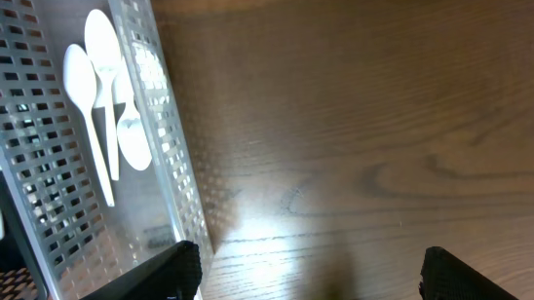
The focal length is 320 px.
<question>Along the approach direction, how far must the gripper still advance to reach the white spoon at (x=100, y=37), in inches? Roughly is fine. Leave out the unit.</question>
<answer>10</answer>
<question>Along the approach direction, how far must the gripper still advance to reach the spoon handle at (x=95, y=150), in inches? Roughly is fine. Leave out the unit.</question>
<answer>9</answer>
<question>How far left or right of the fingertips is the spoon handle at (x=95, y=150), in inches? Roughly is fine. Leave out the unit. Count right as positive.</question>
<answer>-9</answer>
<question>I'm the arm. In my wrist camera, how far is the white spoon at (x=100, y=37) above or below where I'm pointing, in inches? Roughly is fine. Leave out the unit. Positive means up.</question>
<answer>2</answer>
